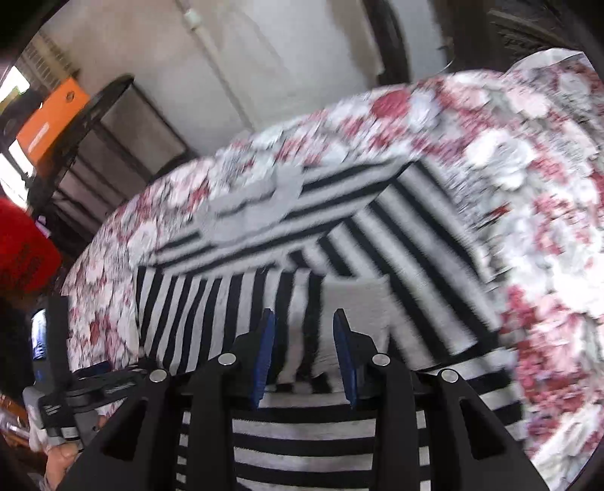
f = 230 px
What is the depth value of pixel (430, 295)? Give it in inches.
Approximately 6.2 inches.
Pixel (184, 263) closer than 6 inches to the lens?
no
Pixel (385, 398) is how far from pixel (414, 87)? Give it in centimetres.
Best guess: 37.1 centimetres.
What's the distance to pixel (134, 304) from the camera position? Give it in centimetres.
It's 31.6 centimetres away.
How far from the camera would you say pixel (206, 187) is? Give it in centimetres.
Its depth is about 35.4 centimetres.
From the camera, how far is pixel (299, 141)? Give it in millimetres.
I'd estimate 297 millimetres.
